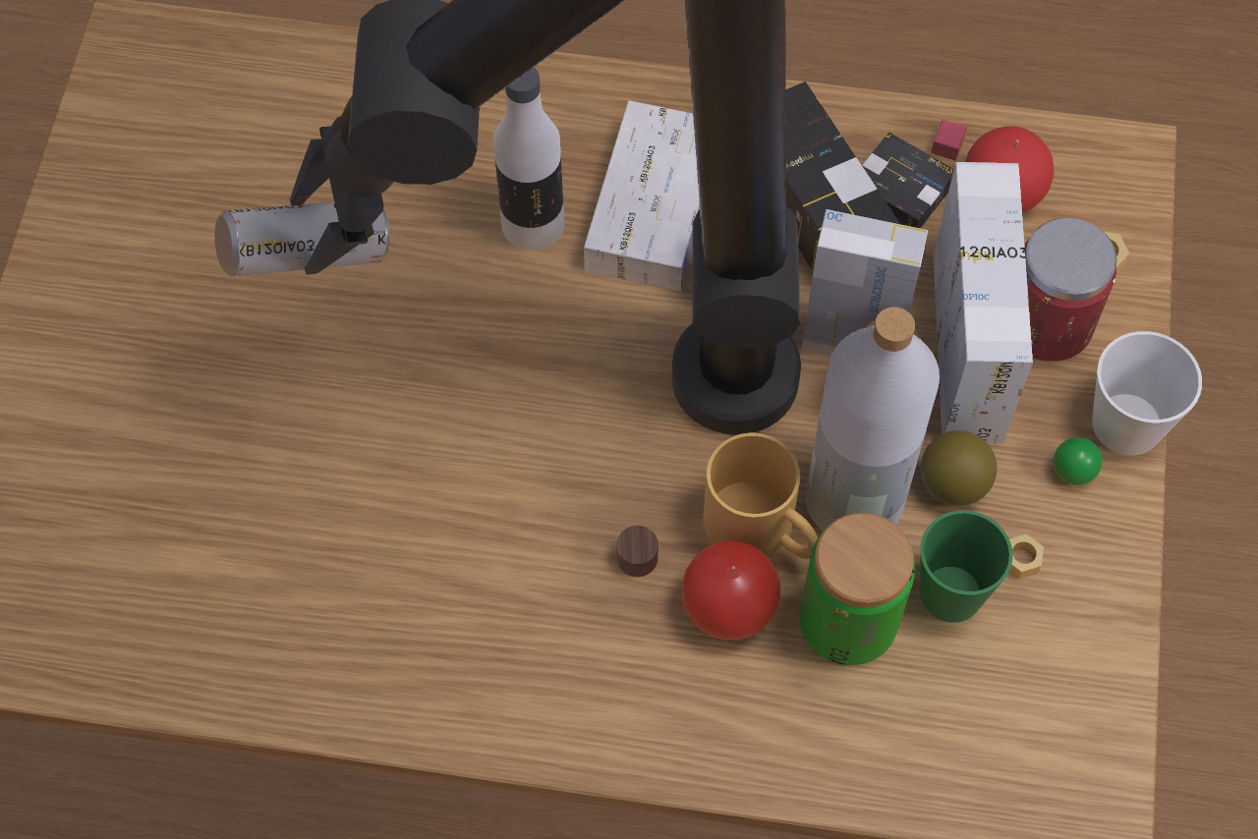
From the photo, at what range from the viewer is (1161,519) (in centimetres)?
182.0

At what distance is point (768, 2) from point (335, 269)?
0.697 m

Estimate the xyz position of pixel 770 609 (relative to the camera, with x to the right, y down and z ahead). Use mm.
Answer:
(118, 160, 1723)

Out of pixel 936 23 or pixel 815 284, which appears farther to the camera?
pixel 936 23

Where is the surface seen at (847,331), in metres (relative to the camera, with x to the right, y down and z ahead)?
(0.197, -0.079, 1.850)

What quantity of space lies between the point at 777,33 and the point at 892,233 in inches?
14.80

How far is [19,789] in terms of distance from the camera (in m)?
2.669

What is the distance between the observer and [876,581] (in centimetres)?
164.1

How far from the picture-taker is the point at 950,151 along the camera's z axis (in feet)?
6.512

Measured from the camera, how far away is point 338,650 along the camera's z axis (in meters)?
1.763

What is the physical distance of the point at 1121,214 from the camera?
6.455 feet

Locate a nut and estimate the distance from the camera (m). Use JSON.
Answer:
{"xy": [1034, 552], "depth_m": 1.794}

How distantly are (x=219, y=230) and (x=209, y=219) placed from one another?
0.325 metres

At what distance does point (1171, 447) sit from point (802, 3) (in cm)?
92.7

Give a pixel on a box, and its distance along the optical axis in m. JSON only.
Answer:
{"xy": [859, 276], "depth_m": 1.765}

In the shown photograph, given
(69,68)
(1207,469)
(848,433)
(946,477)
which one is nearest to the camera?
(848,433)

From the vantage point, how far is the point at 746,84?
143.0 centimetres

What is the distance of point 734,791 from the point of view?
5.598 feet
